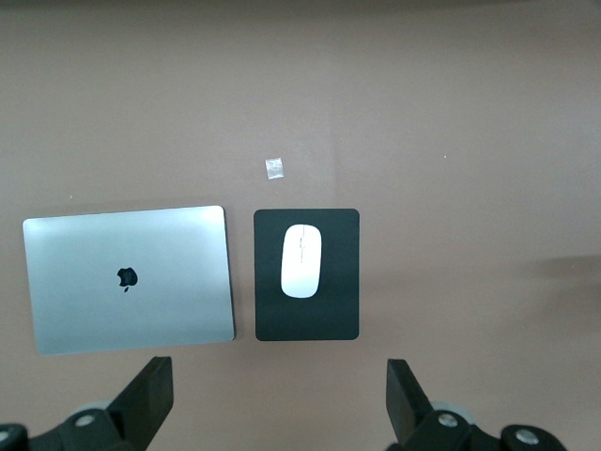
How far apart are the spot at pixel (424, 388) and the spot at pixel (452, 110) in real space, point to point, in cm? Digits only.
44.3
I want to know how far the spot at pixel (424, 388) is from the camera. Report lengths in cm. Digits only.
58.4
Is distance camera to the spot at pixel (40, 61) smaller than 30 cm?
Nope.
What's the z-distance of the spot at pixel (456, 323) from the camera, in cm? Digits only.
57.9
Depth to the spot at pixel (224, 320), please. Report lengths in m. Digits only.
0.561
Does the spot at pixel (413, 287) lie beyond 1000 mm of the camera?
Nope.
